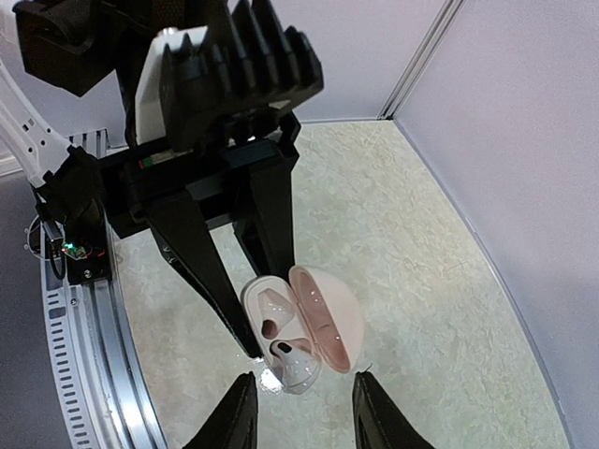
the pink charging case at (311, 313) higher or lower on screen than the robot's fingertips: higher
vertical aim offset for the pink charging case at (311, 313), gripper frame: 0.4cm up
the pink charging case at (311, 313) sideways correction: 0.3cm to the right
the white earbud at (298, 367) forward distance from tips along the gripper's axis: 1.5cm
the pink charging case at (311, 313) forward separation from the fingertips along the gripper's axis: 3.3cm
